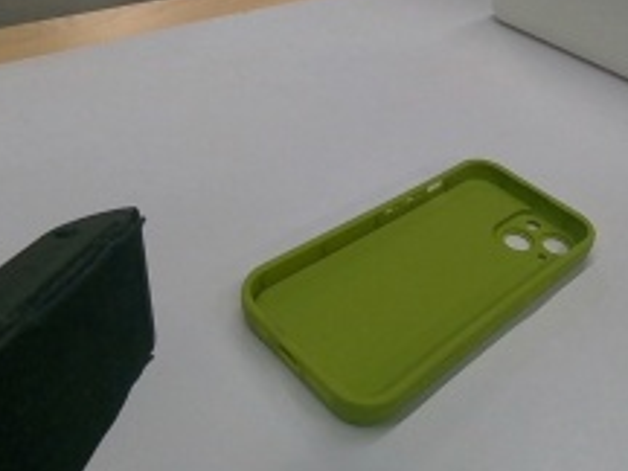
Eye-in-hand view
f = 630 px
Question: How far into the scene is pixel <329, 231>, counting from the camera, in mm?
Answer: approx. 267 millimetres

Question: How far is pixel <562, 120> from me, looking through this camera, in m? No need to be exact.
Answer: approx. 0.37 metres

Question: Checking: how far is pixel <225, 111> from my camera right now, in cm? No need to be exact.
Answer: approx. 35 centimetres

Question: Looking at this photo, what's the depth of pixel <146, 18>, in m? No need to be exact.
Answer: approx. 0.48 metres

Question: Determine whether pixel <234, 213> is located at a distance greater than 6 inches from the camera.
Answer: yep

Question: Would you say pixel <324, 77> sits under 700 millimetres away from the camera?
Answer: yep

